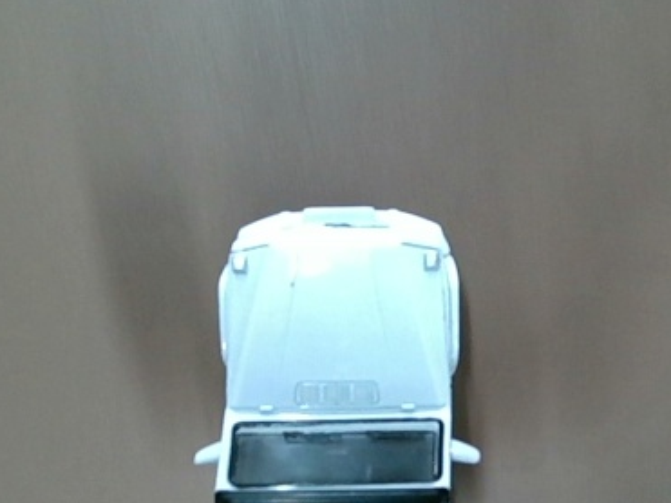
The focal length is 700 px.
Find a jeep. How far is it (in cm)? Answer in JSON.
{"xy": [339, 348], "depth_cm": 13.6}
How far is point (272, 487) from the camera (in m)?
0.125
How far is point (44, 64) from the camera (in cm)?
16.4
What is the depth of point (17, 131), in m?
0.166
